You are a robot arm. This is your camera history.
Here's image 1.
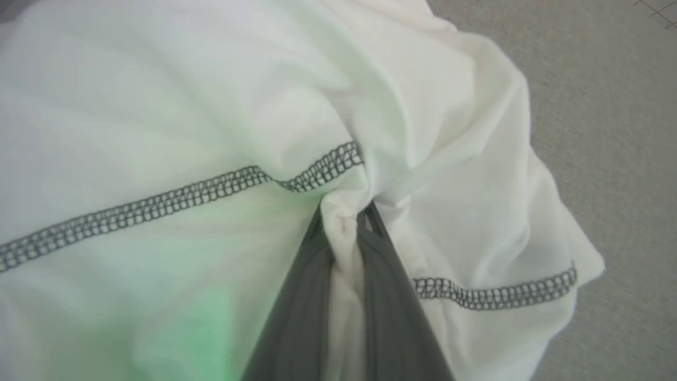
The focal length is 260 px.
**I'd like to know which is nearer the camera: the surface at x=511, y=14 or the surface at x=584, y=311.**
the surface at x=584, y=311

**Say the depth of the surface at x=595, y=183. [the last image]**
14.6 cm

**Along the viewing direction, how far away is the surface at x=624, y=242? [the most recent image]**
14.1 cm

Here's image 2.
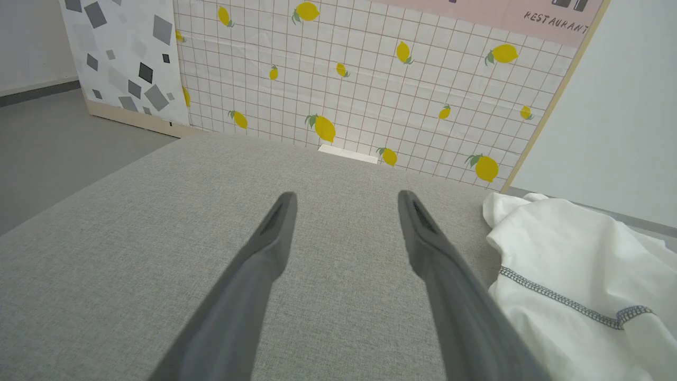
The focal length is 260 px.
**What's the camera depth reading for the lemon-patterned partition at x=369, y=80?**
85.4 cm

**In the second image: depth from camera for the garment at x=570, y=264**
22.3 cm

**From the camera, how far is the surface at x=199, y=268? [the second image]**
22.0 cm

